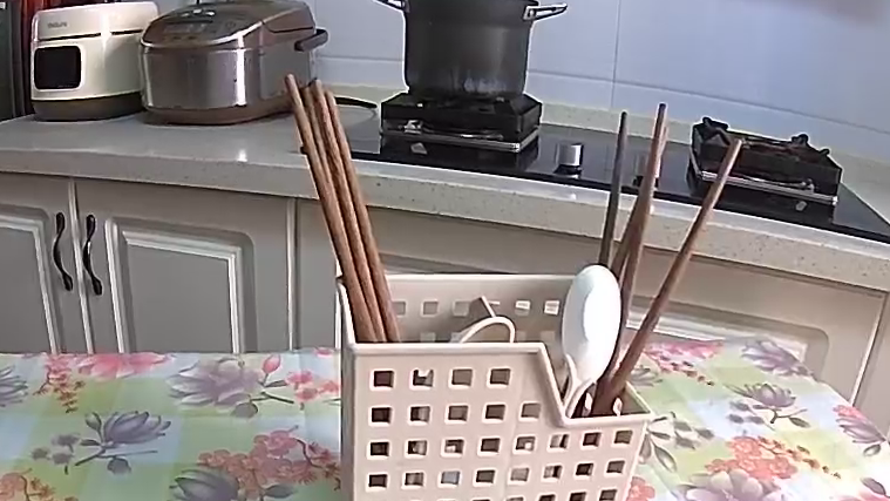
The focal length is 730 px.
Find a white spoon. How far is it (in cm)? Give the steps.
Location: (592, 304)
Edge pixels: (591, 265), (591, 386)
Span in the image = 386 - 265 = 121 px
True span ≈ 6.1 cm
Distance from the camera = focal length × true span / span in the image = 730 × 6.1 / 121 = 36.8 cm
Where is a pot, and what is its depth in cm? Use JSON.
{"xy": [469, 40], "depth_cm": 95.8}
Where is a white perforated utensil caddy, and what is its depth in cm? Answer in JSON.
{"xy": [469, 479], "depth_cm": 32.8}
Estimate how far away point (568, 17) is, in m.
1.21
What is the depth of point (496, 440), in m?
0.32
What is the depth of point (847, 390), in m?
0.73
